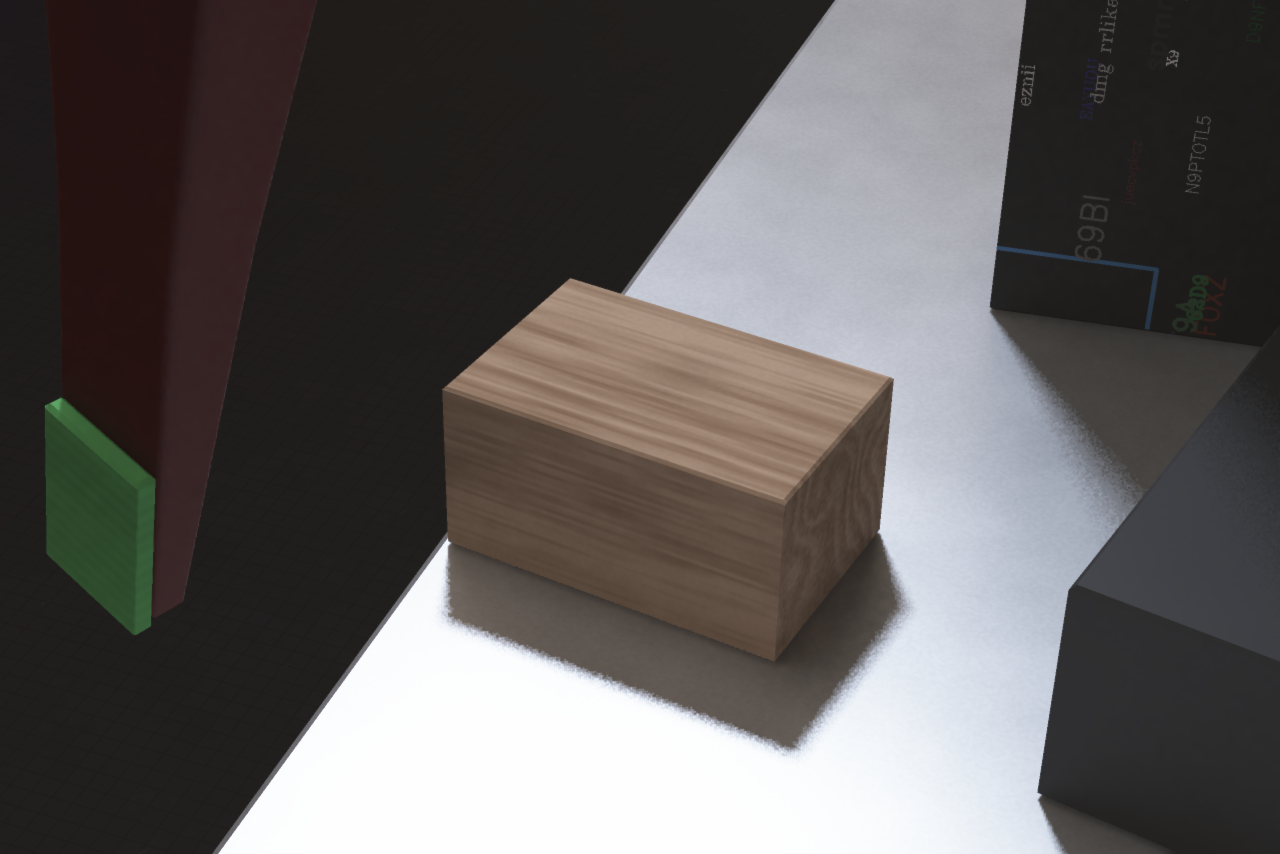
Could you estimate how far the block at x=667, y=464 is from the camera?
A. 360 mm
B. 225 mm
A
What depth does the camera see the surface at x=106, y=477 at?
A. 723 mm
B. 1306 mm
C. 401 mm
D. 222 mm
D
Along the viewing direction, how far away is the surface at x=517, y=369?
A. 735 mm
B. 2749 mm
C. 1422 mm
D. 380 mm
D
Which one is closer up, the surface at x=210, y=494 or the surface at x=695, y=333?
A. the surface at x=210, y=494
B. the surface at x=695, y=333
B
